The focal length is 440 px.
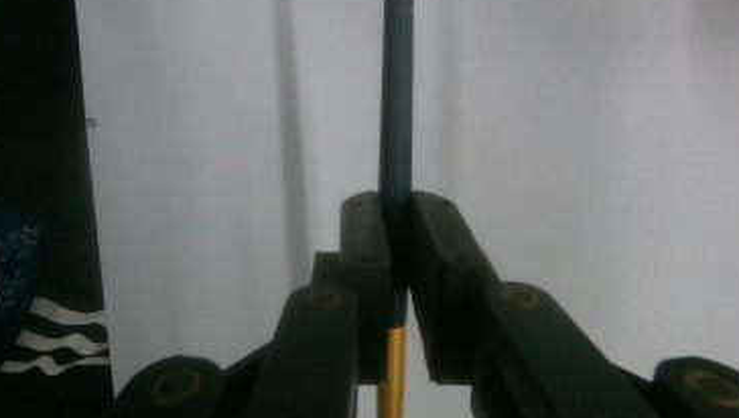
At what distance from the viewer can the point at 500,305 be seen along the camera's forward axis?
0.068m

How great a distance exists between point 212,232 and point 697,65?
0.713 feet

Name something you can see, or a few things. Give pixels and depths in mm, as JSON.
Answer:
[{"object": "dark blue pencil", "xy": [394, 76], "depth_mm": 84}]

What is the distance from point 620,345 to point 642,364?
16mm

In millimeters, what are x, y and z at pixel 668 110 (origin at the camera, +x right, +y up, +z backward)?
(131, 43, -196)

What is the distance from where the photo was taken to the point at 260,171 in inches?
6.31

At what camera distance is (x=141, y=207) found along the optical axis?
0.153 meters

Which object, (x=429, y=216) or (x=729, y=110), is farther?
(x=729, y=110)

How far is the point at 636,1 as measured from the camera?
186 millimetres

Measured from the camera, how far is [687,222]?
0.206 m

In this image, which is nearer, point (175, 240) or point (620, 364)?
point (175, 240)

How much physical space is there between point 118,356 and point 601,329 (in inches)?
7.88

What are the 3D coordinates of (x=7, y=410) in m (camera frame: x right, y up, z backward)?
(-0.207, -0.115, -0.245)

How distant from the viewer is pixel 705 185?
20.5 centimetres

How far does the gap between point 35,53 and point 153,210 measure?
0.315 ft

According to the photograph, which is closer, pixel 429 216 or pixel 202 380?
pixel 202 380

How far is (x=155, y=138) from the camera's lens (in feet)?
0.496

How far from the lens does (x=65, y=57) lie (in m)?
0.185
